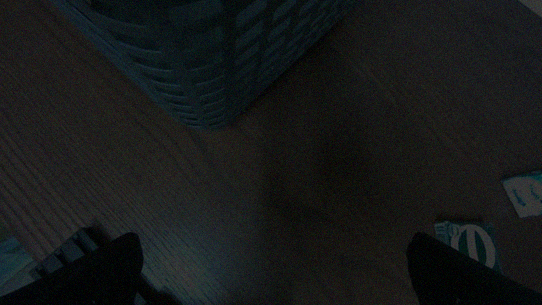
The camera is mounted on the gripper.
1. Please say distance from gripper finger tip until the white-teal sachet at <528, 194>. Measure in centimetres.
42
